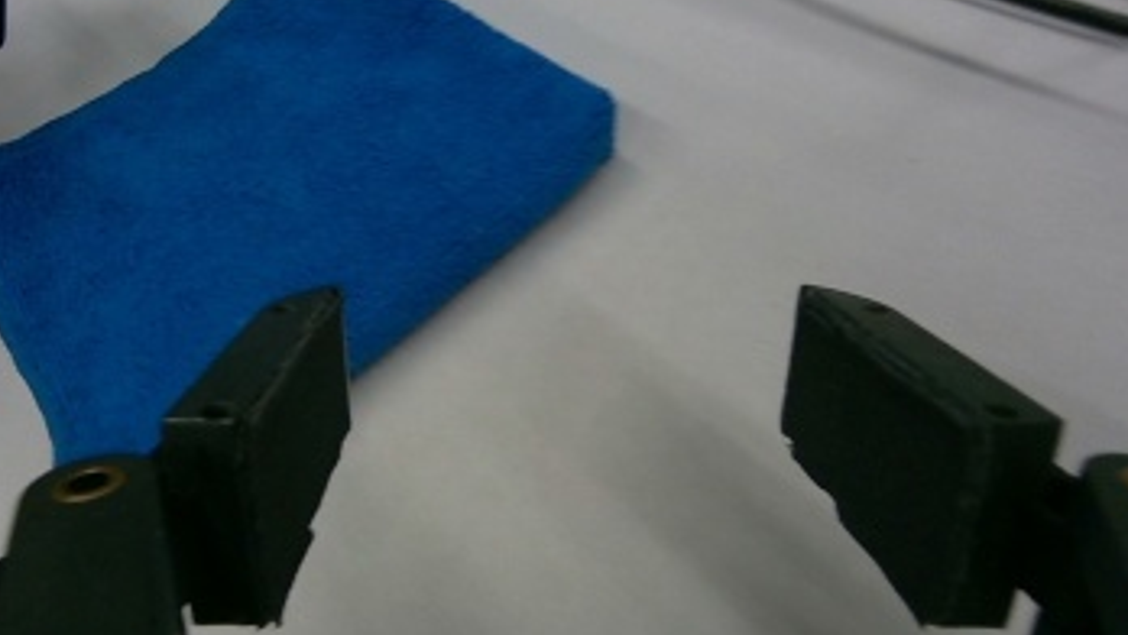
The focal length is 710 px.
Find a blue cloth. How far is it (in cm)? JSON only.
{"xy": [351, 140], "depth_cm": 19.6}
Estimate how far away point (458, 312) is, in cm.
17.0
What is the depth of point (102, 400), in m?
0.17
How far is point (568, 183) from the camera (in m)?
0.18
